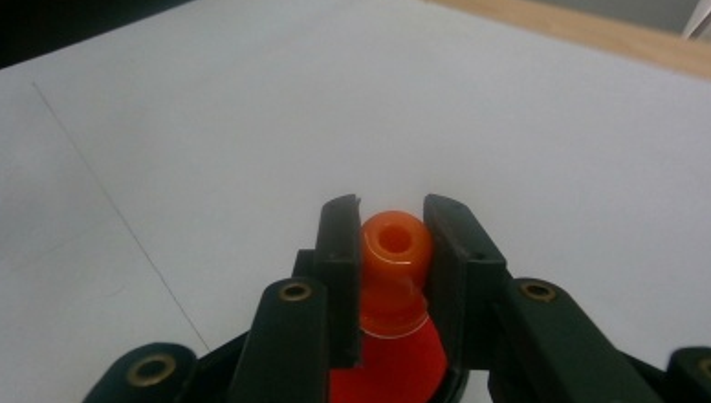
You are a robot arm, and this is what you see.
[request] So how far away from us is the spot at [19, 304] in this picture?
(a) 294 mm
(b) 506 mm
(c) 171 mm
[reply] c
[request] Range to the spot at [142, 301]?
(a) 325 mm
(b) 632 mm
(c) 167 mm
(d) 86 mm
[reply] c
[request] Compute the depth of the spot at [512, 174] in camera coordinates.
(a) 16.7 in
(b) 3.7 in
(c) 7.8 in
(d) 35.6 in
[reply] c
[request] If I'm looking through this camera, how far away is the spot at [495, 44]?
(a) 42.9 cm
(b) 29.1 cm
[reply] b
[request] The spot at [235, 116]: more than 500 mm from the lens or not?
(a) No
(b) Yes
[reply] a
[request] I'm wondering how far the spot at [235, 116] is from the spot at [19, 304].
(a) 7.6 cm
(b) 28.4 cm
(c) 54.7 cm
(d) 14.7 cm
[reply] d
